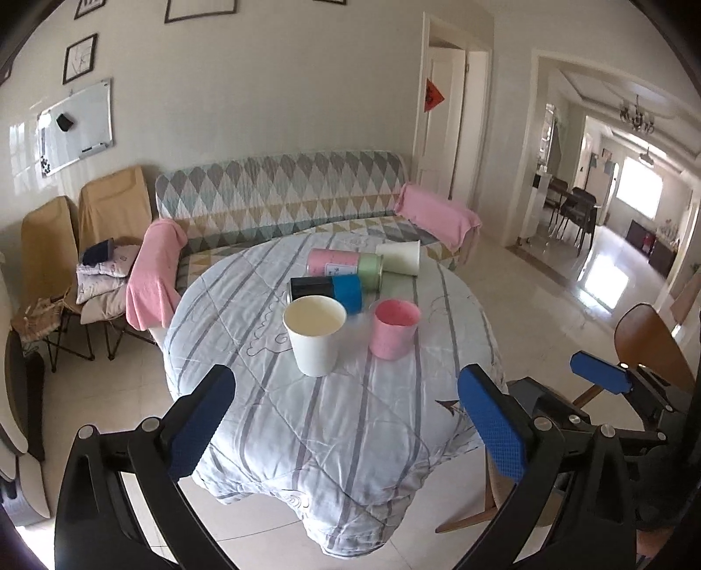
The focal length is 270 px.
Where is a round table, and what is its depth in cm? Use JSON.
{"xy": [351, 421], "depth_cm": 28.3}
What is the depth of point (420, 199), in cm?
160.7
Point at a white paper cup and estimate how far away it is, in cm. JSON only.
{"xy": [314, 336], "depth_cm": 28.6}
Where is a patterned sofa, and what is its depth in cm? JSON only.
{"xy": [281, 197], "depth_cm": 141.2}
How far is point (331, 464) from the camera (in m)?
0.242
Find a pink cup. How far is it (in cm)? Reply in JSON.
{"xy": [393, 328], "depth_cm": 32.7}
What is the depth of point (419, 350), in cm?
37.5
